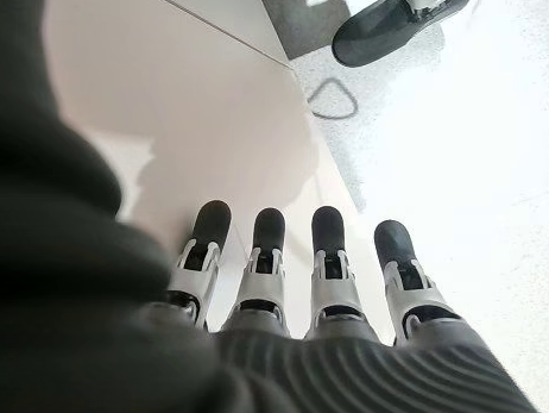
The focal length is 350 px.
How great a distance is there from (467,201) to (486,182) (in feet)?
0.116

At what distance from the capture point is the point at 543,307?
0.526 meters

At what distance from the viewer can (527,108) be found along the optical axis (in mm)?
480

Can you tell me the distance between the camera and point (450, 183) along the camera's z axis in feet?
1.716

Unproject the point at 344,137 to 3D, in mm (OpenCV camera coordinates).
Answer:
(105, -104, 543)

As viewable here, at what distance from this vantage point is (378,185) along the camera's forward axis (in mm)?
548

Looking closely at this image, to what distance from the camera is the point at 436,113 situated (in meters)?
0.508

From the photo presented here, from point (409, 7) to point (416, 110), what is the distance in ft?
0.420

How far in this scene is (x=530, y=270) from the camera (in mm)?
521

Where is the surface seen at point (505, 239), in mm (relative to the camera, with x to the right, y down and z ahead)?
(338, 49, 521)

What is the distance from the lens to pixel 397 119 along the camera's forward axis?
1.709ft

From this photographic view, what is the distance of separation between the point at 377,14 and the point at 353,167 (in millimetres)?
203

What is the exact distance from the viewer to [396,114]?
52.0 cm

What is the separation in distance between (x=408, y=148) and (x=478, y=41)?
0.155m

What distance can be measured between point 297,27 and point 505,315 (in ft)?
1.746

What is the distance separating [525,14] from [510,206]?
9.66 inches

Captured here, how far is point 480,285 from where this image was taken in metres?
0.542

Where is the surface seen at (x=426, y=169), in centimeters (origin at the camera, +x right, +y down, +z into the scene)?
(22.2, -5.4, 52.6)
